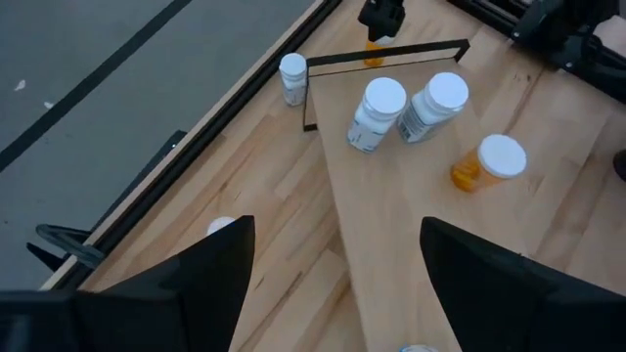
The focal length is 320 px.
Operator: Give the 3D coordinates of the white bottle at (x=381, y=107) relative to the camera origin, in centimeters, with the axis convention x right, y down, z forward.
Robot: 6.2, -6.7, 29.3
